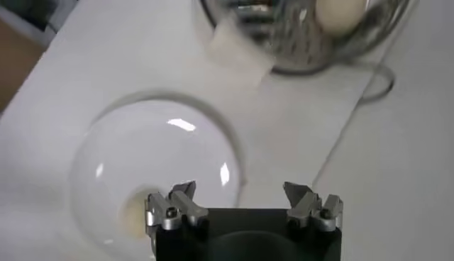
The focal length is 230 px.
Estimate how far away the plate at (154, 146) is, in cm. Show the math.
Actual size ≈ 31.5 cm
Edges: (74, 220), (220, 129)
Size in pixels = sqrt((220 - 74)^2 + (220 - 129)^2) = 172 px
Distance from the camera = focal length * actual size / size in pixels = 230 * 31.5 / 172 = 42.1 cm
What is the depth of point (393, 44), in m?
0.542
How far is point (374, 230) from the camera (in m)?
0.556
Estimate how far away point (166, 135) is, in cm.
44.5
